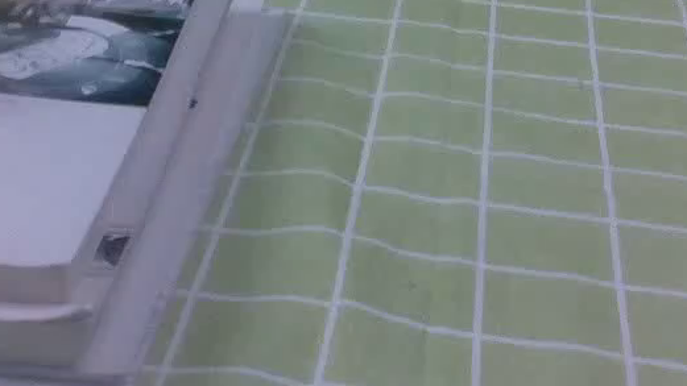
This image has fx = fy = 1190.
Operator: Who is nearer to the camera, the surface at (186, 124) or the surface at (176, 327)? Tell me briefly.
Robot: The surface at (176, 327) is in front.
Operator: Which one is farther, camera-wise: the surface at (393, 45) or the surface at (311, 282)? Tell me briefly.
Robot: The more distant is the surface at (393, 45).
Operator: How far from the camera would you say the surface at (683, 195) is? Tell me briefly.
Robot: Looks like 0.444 m.
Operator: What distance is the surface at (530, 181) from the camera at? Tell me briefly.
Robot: Approximately 0.449 m.
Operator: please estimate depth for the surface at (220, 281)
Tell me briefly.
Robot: The surface at (220, 281) sits about 0.387 m away.
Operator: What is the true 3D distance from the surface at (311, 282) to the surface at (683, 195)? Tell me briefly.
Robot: Approximately 0.149 m.
